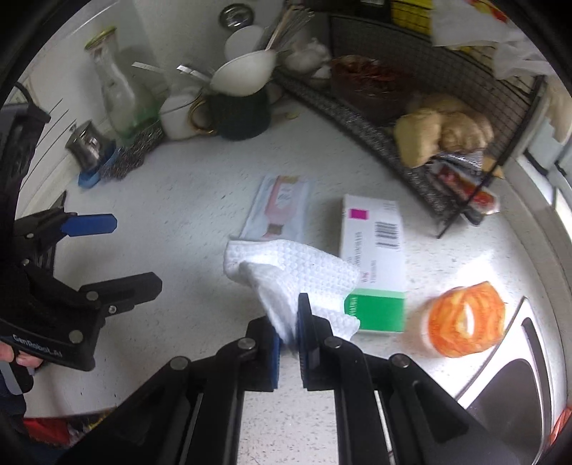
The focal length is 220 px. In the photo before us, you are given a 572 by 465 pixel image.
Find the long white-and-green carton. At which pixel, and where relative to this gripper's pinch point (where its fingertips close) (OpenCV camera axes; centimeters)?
(375,265), offset (7.1, -2.0, 3.5)

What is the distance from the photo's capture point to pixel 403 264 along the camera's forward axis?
162mm

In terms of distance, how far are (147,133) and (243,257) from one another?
13.74 inches

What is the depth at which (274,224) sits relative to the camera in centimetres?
22.2

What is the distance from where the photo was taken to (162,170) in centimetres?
28.7

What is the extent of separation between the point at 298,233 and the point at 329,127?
191mm

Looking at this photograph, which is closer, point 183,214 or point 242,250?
point 242,250

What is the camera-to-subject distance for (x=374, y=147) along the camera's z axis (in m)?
0.239

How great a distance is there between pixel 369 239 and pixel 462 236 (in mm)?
138

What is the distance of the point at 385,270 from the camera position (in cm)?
16.2

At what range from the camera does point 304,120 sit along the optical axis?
0.304 m

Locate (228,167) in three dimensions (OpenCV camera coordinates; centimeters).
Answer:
(-7.9, -10.3, 26.9)

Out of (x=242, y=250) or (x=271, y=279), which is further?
(x=242, y=250)

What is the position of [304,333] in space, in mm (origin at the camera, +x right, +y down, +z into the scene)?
(7, 36, 83)

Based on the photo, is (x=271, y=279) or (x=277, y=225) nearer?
(x=271, y=279)

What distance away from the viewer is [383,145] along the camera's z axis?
223mm

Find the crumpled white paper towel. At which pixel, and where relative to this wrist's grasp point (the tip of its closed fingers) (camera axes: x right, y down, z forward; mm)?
(297, 275), offset (5, -18, 0)

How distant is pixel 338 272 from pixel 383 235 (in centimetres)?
7.5

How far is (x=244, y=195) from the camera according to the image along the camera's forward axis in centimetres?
24.4
